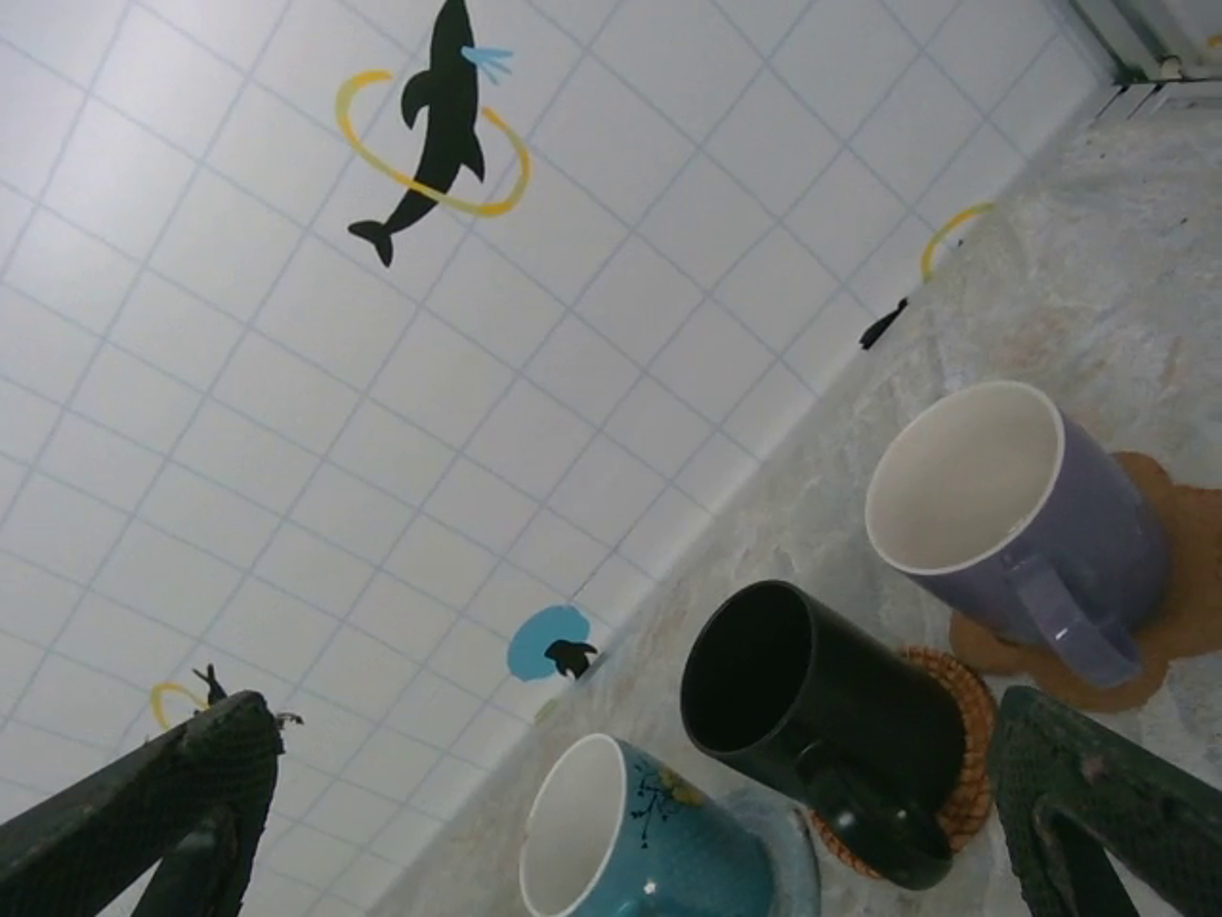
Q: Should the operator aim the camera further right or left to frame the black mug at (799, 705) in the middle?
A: right
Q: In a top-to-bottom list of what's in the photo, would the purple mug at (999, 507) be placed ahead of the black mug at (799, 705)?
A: yes
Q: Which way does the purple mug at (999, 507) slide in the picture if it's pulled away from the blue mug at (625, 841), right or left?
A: right
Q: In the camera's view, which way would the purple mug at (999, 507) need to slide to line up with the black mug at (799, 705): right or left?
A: left
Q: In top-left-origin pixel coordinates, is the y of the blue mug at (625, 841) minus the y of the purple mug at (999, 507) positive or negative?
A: positive
